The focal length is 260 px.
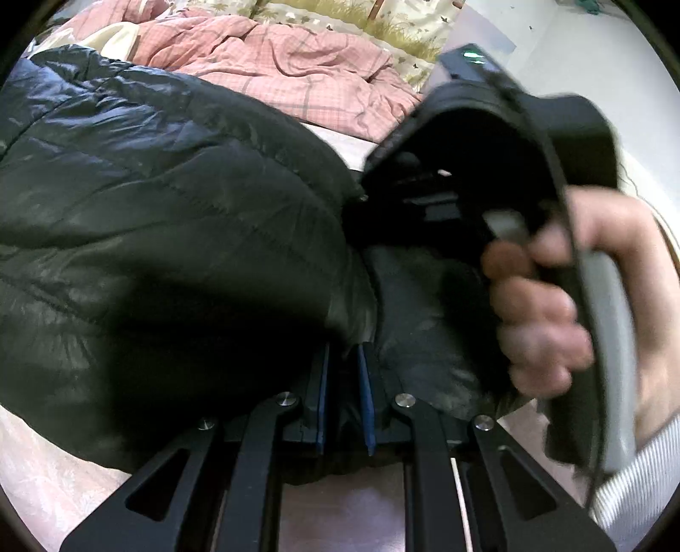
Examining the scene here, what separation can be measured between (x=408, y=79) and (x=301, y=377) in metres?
1.319

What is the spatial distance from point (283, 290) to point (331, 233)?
1.40 inches

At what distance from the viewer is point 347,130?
39.4 cm

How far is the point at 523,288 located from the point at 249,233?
10.8 centimetres

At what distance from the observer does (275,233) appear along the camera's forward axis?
107mm

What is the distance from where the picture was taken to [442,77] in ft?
3.049

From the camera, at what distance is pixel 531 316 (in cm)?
7.4

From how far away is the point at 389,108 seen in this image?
1.469 feet

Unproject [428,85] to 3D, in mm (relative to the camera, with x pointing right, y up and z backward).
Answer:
(451, 982, -958)

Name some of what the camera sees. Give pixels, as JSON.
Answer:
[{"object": "grass-patterned curtain", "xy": [361, 16]}, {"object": "big black puffer jacket", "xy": [148, 204]}]

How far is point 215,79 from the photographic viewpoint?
327mm

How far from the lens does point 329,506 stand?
8.4 centimetres

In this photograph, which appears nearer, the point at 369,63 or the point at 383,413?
the point at 383,413

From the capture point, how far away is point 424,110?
0.242 feet

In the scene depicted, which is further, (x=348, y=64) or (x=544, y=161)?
(x=348, y=64)

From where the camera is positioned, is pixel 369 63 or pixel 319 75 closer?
pixel 319 75

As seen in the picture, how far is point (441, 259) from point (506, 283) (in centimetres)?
4.9

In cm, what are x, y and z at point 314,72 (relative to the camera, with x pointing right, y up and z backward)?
(-4.9, 45.7, -42.8)
